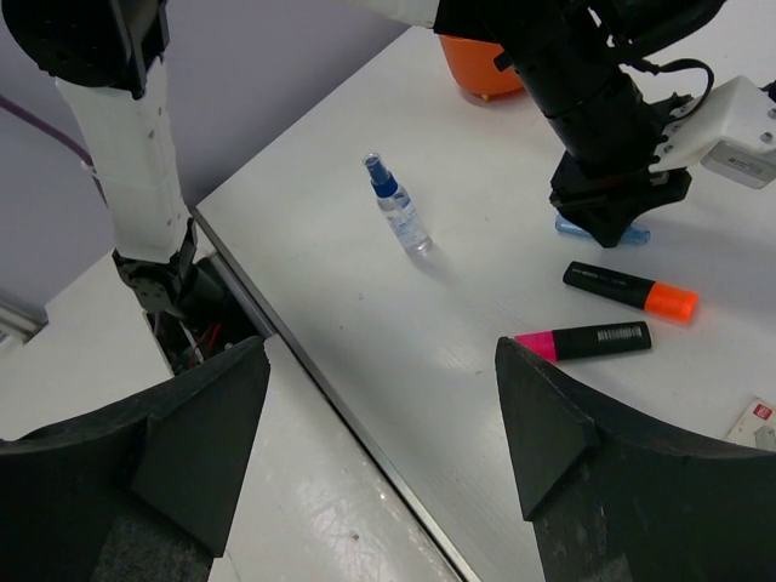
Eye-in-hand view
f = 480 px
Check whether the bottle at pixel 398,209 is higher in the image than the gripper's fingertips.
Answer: yep
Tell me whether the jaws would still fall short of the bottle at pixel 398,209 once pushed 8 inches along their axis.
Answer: yep
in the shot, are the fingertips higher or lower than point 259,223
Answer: lower
